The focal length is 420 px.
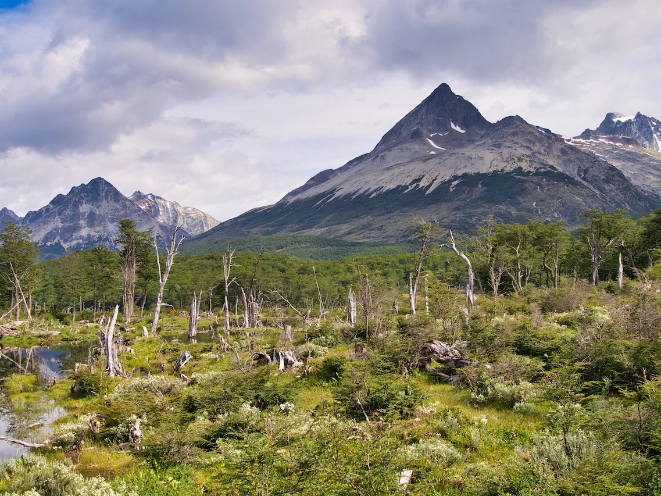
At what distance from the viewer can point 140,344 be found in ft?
105

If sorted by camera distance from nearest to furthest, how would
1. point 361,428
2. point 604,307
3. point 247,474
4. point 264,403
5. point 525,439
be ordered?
point 247,474 < point 361,428 < point 525,439 < point 264,403 < point 604,307

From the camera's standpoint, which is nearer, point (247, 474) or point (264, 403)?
point (247, 474)

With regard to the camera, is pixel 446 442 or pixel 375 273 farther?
pixel 375 273

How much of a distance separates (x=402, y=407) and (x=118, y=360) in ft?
65.1

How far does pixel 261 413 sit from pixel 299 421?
2.31 m

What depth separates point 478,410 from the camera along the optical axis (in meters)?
11.4

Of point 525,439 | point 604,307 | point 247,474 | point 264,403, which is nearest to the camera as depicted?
point 247,474

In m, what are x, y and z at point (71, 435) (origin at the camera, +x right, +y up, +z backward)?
(-6.94, -5.03, -11.06)

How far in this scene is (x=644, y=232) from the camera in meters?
52.2

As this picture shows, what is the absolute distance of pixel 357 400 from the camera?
10.0 m

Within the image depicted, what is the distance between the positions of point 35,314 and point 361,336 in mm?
55239

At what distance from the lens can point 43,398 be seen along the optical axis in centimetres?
1849

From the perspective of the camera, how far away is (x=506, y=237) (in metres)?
55.7

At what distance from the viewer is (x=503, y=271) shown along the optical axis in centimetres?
5431

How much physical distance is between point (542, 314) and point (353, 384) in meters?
19.4

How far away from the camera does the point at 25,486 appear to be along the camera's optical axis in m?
7.20

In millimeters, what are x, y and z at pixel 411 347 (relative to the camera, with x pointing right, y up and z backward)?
(3038, -3754, -15756)

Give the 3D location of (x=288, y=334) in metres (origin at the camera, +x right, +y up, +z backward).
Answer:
(-2.57, -5.31, -25.48)

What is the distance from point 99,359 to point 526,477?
21.7 metres

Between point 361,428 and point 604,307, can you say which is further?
point 604,307

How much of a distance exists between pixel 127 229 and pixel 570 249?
5936 cm

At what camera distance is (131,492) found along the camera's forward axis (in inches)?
260
